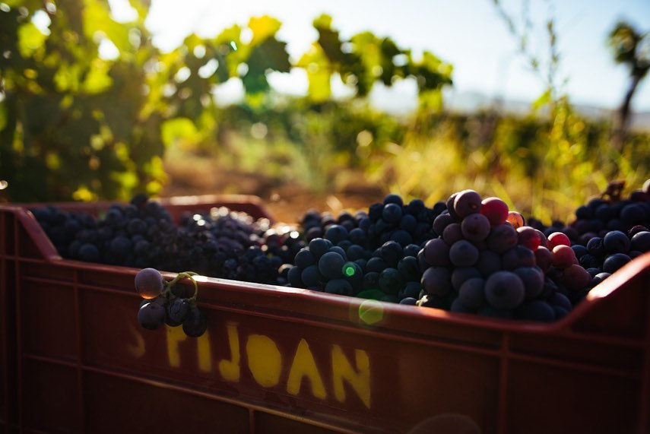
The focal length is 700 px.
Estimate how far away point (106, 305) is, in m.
0.351
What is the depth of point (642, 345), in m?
0.259
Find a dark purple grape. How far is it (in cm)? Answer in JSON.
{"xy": [504, 290], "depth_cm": 27.8}
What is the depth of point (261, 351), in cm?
31.7
